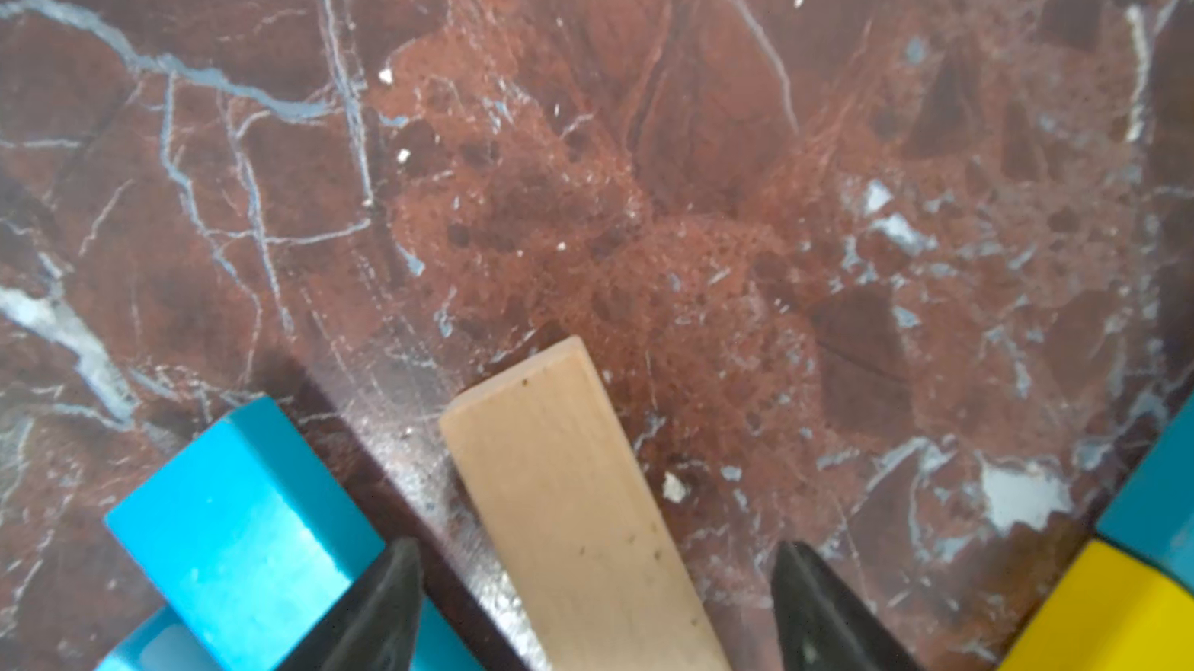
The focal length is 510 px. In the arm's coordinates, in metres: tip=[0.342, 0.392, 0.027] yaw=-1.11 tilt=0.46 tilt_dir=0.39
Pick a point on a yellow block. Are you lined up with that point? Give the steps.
Yellow block: at (1113, 640)
Where the gripper would land: (597, 556)
Gap right in the image ≈ 0.102 m
Gap up in the image ≈ -0.018 m
Image right, in the arm's axes = (cos(yaw), sin(yaw)) = (cos(-1.11), sin(-1.11)) = (0.445, -0.896)
Image up, in the arm's axes = (-sin(yaw), cos(yaw)) = (0.896, 0.445)
Move = gap right × image right + gap up × image up = 0.102 × (0.445, -0.896) + (-0.018) × (0.896, 0.445) = (0.029, -0.099) m
New position = tip + move = (0.342, 0.392) + (0.029, -0.099) = (0.371, 0.293) m
Distance to move = √(0.029² + (-0.099)²) = 0.103 m
Lined up (within 0.02 m)? 0.103 ≥ 0.02, so no
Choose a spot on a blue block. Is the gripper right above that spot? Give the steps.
Blue block: at (233, 506)
Where the gripper would land: (597, 556)
Gap right in the image ≈ -0.067 m
Gap up in the image ≈ 0.010 m
Image right, in the arm's axes = (cos(yaw), sin(yaw)) = (cos(-1.11), sin(-1.11)) = (0.445, -0.896)
Image up, in the arm's axes = (-sin(yaw), cos(yaw)) = (0.896, 0.445)
Move = gap right × image right + gap up × image up = -0.067 × (0.445, -0.896) + 0.010 × (0.896, 0.445) = (-0.021, 0.064) m
New position = tip + move = (0.342, 0.392) + (-0.021, 0.064) = (0.321, 0.456) m
Distance to move = √((-0.021)² + 0.064²) = 0.067 m
Lined up (within 0.02 m)? 0.067 ≥ 0.02, so no
